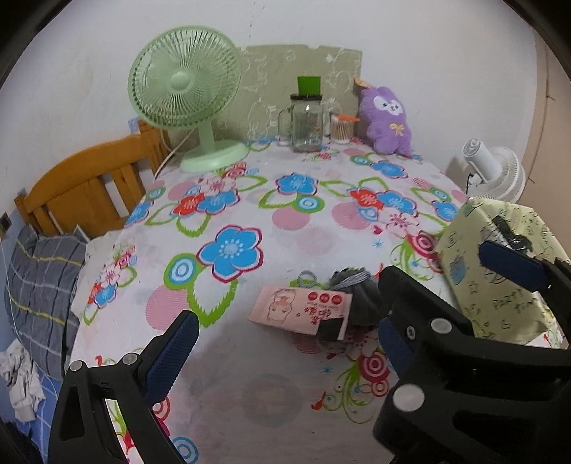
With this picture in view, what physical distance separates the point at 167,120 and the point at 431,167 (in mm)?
617

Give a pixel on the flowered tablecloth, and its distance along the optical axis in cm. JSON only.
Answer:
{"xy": [248, 222], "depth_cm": 30.8}

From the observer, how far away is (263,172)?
423mm

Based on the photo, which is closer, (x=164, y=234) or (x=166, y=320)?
(x=166, y=320)

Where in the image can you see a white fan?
[497, 175]

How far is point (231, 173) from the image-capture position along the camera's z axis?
0.432 metres

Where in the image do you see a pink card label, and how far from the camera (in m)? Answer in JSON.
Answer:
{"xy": [306, 309], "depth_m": 0.173}

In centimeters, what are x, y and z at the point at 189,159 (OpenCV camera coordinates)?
(-22.5, -17.5, 47.1)

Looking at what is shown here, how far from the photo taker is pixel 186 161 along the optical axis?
0.466 m

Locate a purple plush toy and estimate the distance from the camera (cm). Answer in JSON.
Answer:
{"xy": [386, 118], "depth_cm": 47.1}

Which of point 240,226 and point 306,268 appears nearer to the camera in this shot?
point 306,268

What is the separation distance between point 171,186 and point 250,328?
35.9 centimetres

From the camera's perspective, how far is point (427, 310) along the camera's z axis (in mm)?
59

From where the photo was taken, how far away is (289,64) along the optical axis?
46.5 cm

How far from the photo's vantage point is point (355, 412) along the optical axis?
0.125 m

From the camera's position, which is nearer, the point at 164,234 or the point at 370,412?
the point at 370,412

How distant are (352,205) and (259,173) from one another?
0.195 meters

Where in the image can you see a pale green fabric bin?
(501, 282)

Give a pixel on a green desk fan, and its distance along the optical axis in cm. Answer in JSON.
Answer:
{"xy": [187, 95], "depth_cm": 30.5}

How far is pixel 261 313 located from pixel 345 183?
281mm

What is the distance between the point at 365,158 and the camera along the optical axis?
1.554 feet

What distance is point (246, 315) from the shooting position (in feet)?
0.654

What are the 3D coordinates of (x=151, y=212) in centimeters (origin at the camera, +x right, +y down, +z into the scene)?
(-24.1, -4.0, 34.6)
